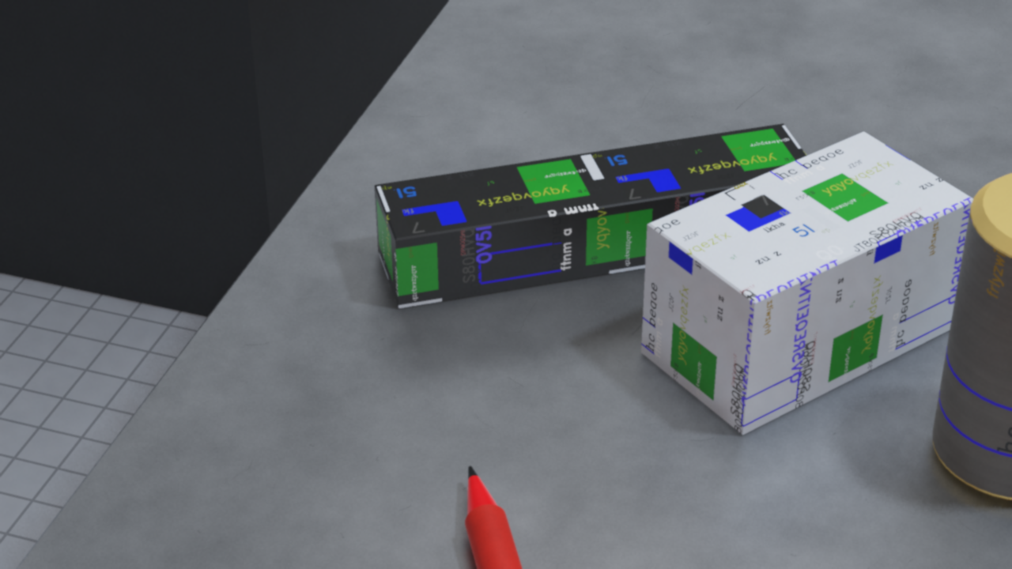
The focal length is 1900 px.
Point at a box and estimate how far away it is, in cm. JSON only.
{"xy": [555, 212], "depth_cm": 86.1}
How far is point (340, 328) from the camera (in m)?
0.858
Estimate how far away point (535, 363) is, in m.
0.837
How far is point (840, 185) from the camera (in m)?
0.821
